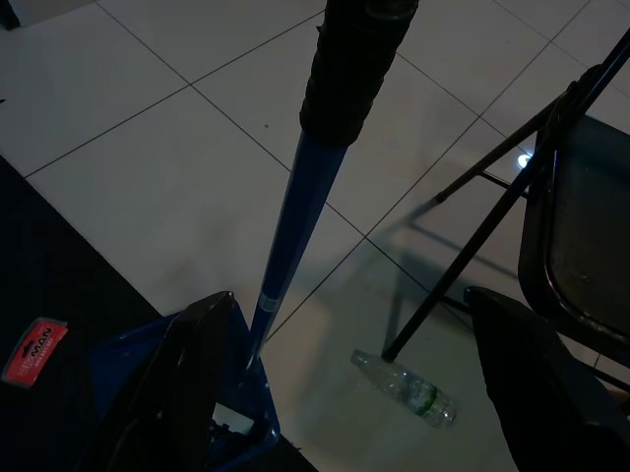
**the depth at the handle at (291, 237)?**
4 in, roughly.

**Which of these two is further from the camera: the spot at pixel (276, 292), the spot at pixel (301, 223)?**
The spot at pixel (276, 292) is farther.

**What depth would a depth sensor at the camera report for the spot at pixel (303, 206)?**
4 in from the camera.

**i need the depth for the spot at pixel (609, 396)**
I'd say 3 in.

